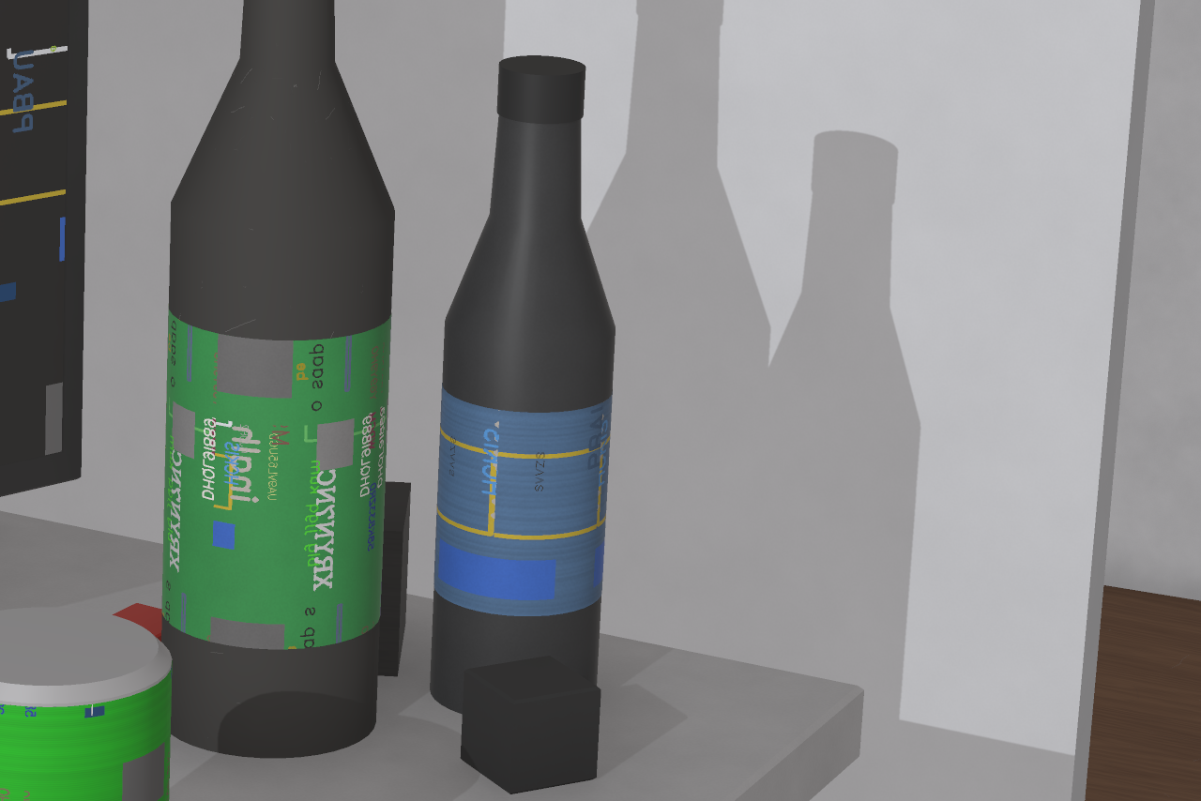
farther object (the bottle at (524,404) | the point at (463,198)) - the point at (463,198)
farther object (the point at (615,467) | the point at (498,623)) - the point at (615,467)
farther object (the point at (88,163) | the point at (548,517)) - the point at (88,163)
farther object (the block at (530,724) | the point at (427,591)) - the point at (427,591)
the point at (402,523) camera depth - 1.62m
point-to-point distance the block at (530,724)–the bottle at (524,404) - 0.11m
